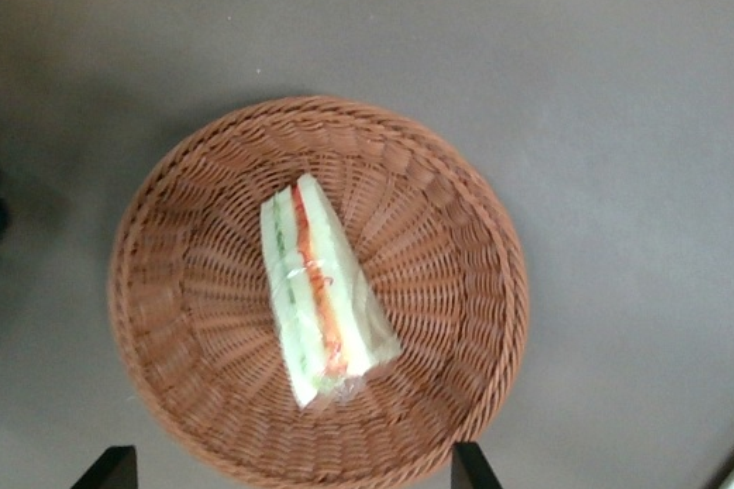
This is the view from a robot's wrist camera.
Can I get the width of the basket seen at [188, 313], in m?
0.288 m
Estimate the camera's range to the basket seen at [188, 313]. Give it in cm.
42.7 cm
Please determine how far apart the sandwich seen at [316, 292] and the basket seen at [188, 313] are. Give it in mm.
149 mm
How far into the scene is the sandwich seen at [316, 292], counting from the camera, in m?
0.330 m
